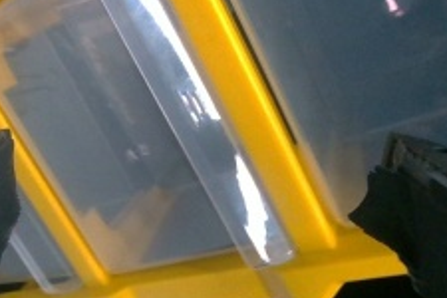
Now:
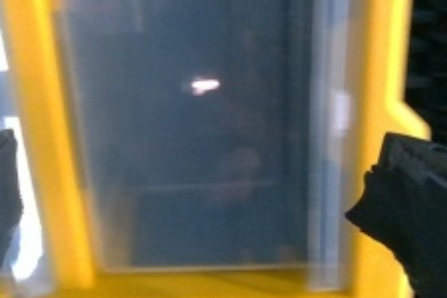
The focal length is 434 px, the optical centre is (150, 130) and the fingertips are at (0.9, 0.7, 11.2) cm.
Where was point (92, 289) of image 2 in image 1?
[335, 248]
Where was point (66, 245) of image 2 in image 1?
[294, 207]
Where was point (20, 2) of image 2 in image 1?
out of view
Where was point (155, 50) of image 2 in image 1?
out of view
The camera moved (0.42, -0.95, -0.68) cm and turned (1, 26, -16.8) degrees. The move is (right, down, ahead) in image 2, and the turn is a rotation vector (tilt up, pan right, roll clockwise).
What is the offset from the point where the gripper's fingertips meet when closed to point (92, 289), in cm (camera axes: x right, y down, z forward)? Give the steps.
In image 1: (335, 248)
Lens distortion: small
Without the rotation = (335, 248) rotated by (-1, -26, 16.8) degrees = (91, 266)
Disparity in y = 266 - 289 = -23 px
Pixels from centre = 266 - 130 = 136 px
Depth = (focal length * move down - pixels from centre * move ahead) / disparity = (434 * (-0.95) - 136 * (-0.68)) / (-23) = (-412.3 - (-92.48)) / (-23) = -319.82 / (-23) = 13.9 cm
Right of the camera = (x - centre x) * depth / focal length = (92 - 150) * 13.9 / 434 = -1.9 cm
Down from the camera = (y - centre y) * depth / focal length = (289 - 130) * 13.9 / 434 = 5.1 cm
From the fingertips = (right, down, depth) - fingertips = (-1.9, 5.1, 13.9) - (0.9, 0.7, 11.2) = (-2.8, 4.4, 2.7) cm
Would closing now pinch that exact spot? no
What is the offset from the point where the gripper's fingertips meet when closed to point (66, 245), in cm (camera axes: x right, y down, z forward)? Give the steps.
In image 1: (294, 207)
Lens distortion: small
Without the rotation = (294, 207) rotated by (-1, -26, 16.8) degrees = (66, 221)
Disparity in y = 221 - 245 = -24 px
Pixels from centre = 221 - 130 = 91 px
Depth = (focal length * move down - pixels from centre * move ahead) / disparity = (434 * (-0.95) - 91 * (-0.68)) / (-24) = (-412.3 - (-61.88)) / (-24) = -350.42 / (-24) = 14.6 cm
Right of the camera = (x - centre x) * depth / focal length = (66 - 150) * 14.6 / 434 = -2.8 cm
Down from the camera = (y - centre y) * depth / focal length = (245 - 130) * 14.6 / 434 = 3.9 cm
From the fingertips = (right, down, depth) - fingertips = (-2.8, 3.9, 14.6) - (0.9, 0.7, 11.2) = (-3.7, 3.2, 3.4) cm
Would closing now pinch that exact spot? no
